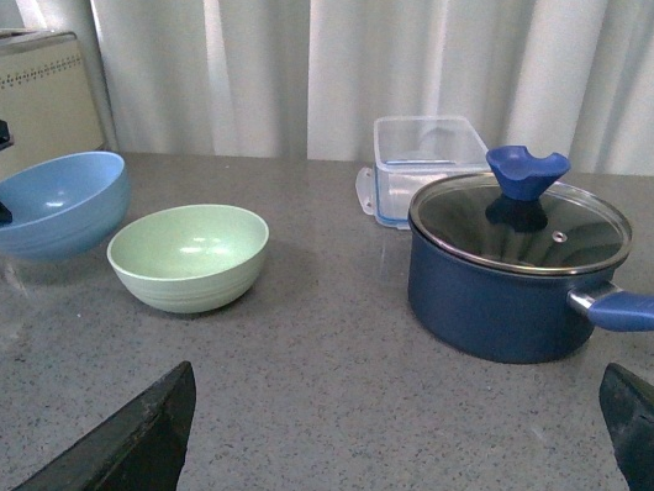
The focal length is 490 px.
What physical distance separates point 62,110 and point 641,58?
794 millimetres

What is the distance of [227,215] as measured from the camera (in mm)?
489

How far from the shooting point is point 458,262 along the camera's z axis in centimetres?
34.2

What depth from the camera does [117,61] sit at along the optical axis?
740 mm

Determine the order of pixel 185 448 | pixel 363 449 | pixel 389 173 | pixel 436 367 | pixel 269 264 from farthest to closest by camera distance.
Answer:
pixel 389 173 > pixel 269 264 > pixel 436 367 > pixel 363 449 > pixel 185 448

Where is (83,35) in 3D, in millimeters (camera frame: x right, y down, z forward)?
(-351, -303, 731)

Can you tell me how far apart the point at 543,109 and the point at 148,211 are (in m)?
0.552

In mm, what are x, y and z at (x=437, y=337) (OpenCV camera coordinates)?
(90, 75, 395)

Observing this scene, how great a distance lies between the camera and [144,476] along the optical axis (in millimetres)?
79

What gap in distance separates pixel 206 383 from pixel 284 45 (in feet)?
1.760

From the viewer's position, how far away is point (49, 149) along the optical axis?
26.02 inches

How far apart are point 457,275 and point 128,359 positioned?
258 mm

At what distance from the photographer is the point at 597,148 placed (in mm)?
730

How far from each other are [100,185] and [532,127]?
22.56 inches

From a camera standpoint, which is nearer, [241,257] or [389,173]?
[241,257]

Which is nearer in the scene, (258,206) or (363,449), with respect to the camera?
(363,449)

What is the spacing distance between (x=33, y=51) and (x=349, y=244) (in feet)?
1.517

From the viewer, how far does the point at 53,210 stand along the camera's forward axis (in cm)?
51.6

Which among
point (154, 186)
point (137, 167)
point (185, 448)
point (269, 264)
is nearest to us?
point (185, 448)

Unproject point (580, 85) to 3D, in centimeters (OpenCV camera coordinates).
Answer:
(35.1, -22.1, 67.0)

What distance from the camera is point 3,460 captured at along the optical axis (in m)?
0.304

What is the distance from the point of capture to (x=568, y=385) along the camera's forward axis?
34.6 cm

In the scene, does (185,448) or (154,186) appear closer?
(185,448)
